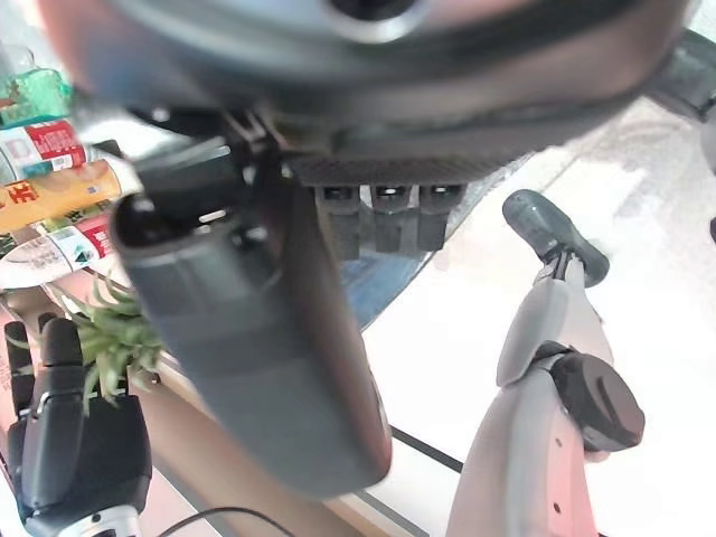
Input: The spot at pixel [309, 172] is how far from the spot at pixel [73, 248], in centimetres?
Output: 55.0cm
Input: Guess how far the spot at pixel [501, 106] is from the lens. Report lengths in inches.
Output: 1.9in
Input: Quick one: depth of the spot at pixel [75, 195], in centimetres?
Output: 44.5cm
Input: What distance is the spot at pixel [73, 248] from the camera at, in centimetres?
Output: 46.5cm
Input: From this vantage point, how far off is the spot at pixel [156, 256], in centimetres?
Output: 4.7cm
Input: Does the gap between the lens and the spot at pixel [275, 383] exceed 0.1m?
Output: no
